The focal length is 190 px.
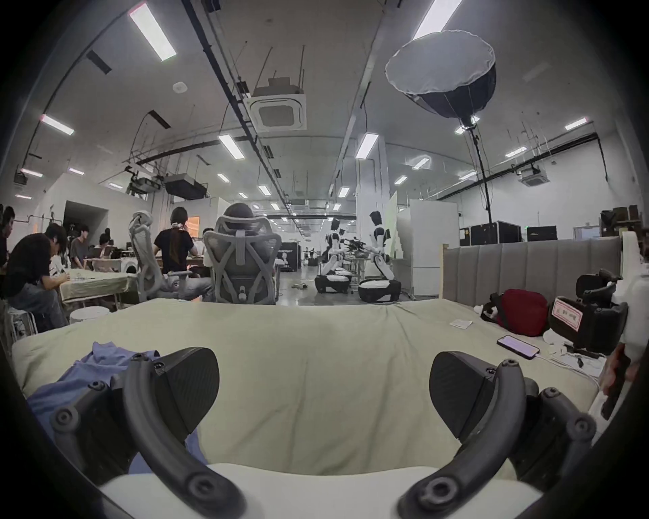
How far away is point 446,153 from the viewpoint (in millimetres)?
5582

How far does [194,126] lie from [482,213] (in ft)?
31.938

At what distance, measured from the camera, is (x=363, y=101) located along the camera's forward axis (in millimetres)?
3666

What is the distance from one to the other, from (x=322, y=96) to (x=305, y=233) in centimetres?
490.8

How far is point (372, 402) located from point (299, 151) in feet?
23.646

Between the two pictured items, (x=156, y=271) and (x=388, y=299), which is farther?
(x=388, y=299)

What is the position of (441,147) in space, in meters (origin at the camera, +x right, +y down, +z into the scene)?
(4.157, -4.049, 5.319)

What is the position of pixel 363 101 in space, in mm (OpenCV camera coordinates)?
(974, -3994, 3729)

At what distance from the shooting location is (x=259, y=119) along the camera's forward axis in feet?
8.965

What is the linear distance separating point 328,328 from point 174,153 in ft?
20.778

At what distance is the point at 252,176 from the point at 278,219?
204.0cm

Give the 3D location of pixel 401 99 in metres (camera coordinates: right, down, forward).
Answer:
(1.981, -4.191, 3.630)

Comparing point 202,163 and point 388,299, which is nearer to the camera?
point 388,299

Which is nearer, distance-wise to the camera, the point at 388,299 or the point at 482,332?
the point at 482,332

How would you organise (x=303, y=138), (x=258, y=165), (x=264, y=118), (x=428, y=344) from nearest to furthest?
(x=428, y=344), (x=264, y=118), (x=303, y=138), (x=258, y=165)

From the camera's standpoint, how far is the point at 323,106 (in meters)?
4.033

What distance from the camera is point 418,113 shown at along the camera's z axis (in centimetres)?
398.4

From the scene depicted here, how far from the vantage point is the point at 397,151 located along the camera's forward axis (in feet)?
19.635

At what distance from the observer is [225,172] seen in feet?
20.928

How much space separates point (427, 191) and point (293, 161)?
554.3 centimetres

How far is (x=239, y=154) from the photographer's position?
4120 mm

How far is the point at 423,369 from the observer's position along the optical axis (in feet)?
1.309

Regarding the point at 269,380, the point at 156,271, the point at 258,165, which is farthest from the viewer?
the point at 258,165
